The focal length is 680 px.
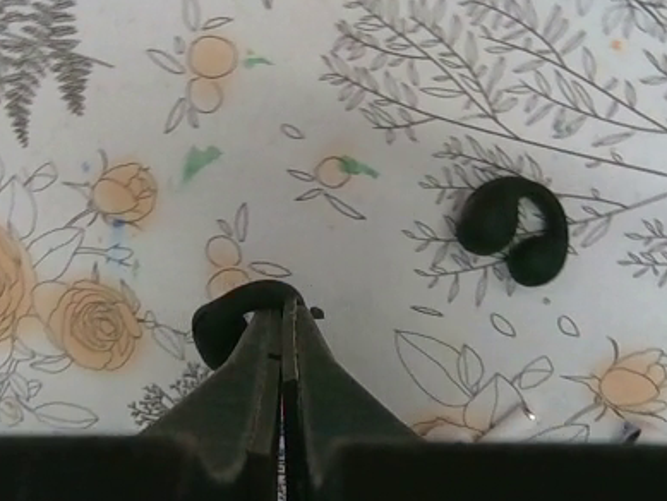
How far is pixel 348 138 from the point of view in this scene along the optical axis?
169 mm

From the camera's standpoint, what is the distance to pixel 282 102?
0.558 ft

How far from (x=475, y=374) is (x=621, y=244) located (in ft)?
0.156

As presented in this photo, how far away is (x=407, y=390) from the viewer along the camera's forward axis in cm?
17.8

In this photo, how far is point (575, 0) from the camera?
156mm

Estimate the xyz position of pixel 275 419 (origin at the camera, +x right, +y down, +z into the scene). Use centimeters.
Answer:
(-0.8, 2.2, 8.8)

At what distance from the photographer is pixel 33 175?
0.603 feet

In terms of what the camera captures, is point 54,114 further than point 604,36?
Yes

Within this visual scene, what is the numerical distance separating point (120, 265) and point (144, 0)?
71 millimetres

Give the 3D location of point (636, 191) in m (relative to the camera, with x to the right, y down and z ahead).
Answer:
(0.071, -0.014, 0.161)

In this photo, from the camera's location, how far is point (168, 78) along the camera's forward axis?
17.3 centimetres

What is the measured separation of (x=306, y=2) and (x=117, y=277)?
8.9 cm

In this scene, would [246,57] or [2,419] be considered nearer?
[246,57]

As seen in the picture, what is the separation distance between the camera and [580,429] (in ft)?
0.569

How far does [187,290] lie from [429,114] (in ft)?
0.259

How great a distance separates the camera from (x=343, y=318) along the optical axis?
0.178 metres

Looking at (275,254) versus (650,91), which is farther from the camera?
(275,254)

